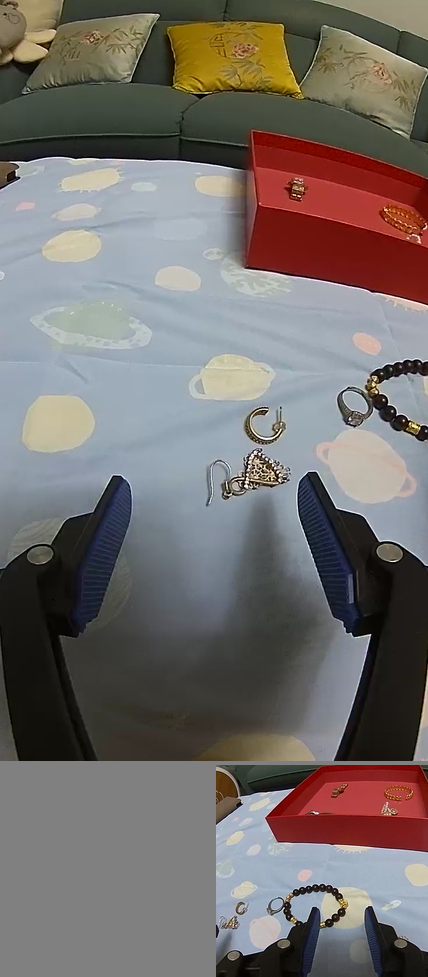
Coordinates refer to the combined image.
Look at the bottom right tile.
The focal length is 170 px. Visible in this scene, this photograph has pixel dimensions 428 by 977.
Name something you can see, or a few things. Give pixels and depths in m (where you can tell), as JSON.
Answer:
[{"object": "small chain earring", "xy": [403, 938]}, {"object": "gold bangle", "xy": [399, 793]}, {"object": "red box", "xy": [355, 830], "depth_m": 0.200}]

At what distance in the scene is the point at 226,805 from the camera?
1.531ft

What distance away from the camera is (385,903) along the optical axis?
6.25 inches

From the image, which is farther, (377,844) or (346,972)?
(377,844)

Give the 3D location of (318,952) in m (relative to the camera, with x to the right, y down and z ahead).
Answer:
(-0.005, 0.075, 0.145)

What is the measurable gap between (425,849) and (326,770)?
0.309 metres

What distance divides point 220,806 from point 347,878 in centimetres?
53.1

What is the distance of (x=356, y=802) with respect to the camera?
298 mm

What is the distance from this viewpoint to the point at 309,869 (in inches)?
8.46

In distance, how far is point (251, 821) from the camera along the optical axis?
0.354 m

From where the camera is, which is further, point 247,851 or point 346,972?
point 247,851

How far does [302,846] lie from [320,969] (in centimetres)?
16.7

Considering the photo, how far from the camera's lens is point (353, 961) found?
5.18 inches

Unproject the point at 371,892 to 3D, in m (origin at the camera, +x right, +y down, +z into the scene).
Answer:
(0.051, 0.022, 0.171)

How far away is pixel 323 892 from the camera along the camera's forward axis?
0.187 metres

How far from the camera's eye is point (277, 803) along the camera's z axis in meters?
0.384

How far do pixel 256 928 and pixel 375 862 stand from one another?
0.158m

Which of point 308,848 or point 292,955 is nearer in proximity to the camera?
point 292,955
